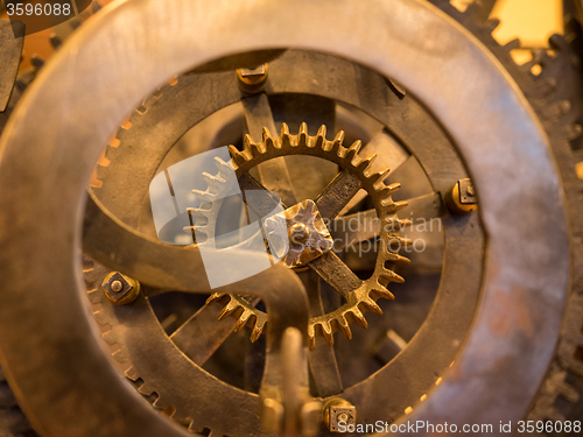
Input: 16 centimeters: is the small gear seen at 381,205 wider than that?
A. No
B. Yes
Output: A
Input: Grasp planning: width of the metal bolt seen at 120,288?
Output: 1.7 centimeters
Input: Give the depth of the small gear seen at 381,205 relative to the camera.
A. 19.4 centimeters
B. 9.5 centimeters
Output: A
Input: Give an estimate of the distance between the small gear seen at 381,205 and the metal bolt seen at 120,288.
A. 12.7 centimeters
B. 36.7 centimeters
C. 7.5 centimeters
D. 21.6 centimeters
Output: A
